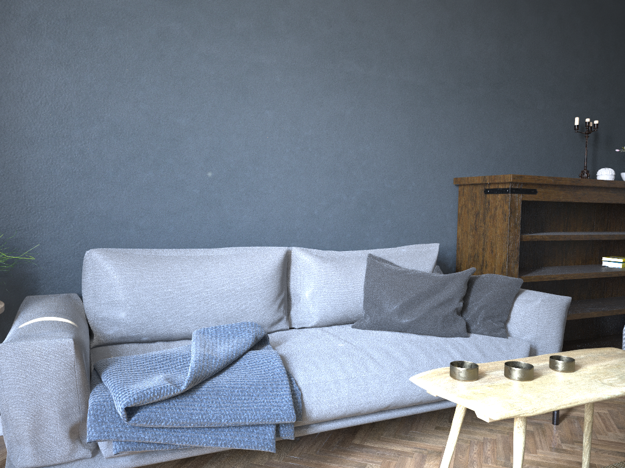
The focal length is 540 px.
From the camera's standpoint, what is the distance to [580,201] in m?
3.14

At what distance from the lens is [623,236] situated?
339 cm

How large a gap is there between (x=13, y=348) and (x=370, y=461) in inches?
52.2

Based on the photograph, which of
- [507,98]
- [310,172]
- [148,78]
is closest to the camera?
[148,78]

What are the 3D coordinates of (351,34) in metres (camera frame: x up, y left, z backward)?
(1.11, -0.21, -2.89)

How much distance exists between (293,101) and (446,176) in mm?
1061

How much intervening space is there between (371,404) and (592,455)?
3.24ft

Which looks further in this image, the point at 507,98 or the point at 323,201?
the point at 507,98

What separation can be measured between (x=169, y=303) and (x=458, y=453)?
130cm

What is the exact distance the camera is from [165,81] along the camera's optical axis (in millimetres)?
2477

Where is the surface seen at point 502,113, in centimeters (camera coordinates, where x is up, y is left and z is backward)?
(82, -119, -340)

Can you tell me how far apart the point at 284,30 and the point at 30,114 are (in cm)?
125

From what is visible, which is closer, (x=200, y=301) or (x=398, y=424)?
(x=200, y=301)

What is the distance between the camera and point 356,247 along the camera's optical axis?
9.80 ft

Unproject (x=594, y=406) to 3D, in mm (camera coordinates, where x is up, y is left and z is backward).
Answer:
(-827, -1420, -2723)

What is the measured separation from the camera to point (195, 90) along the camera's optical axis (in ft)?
8.34

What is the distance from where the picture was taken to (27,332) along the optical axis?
158 cm

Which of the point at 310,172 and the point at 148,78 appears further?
the point at 310,172

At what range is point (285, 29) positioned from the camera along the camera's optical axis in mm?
2723

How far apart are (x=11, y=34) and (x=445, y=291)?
2.11m

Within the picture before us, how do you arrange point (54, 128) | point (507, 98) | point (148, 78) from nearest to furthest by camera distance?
point (54, 128), point (148, 78), point (507, 98)

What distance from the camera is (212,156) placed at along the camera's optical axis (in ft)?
8.52

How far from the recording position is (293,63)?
2.75 meters
